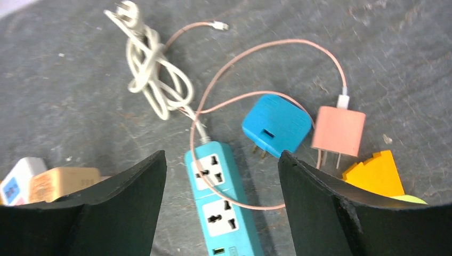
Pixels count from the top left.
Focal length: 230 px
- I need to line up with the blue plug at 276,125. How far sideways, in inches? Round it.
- 2 inches to the right.
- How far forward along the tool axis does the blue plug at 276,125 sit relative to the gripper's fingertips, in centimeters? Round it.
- Roughly 8 centimeters.
